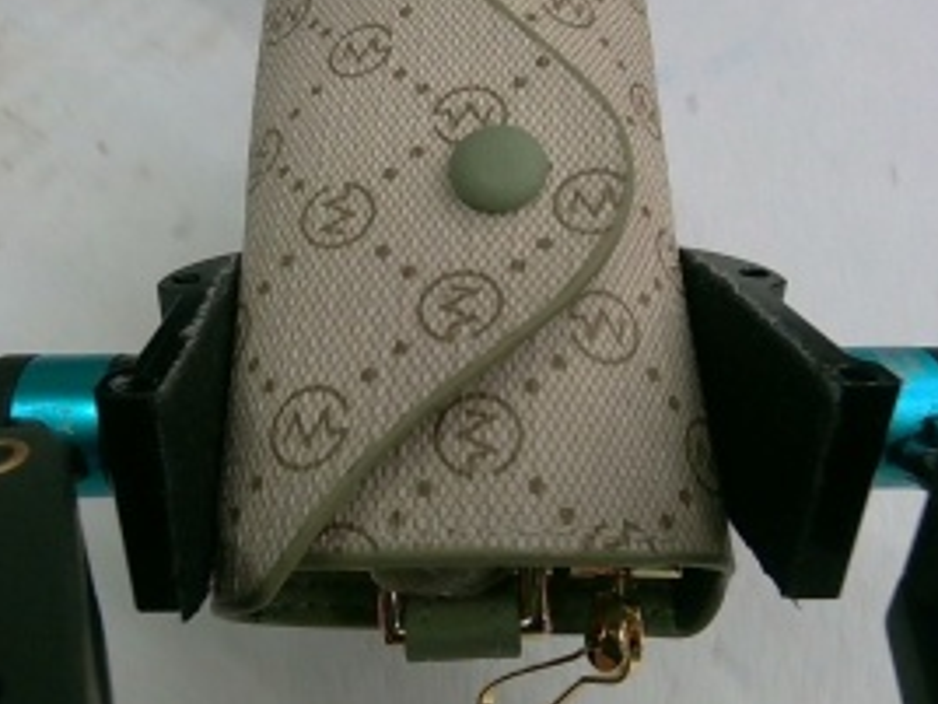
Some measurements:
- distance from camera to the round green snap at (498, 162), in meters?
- 0.087 meters
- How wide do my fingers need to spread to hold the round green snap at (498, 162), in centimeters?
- 1.1 centimeters
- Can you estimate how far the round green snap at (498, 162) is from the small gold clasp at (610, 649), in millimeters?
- 56 millimeters
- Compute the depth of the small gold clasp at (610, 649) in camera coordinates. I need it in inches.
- 3.3 inches
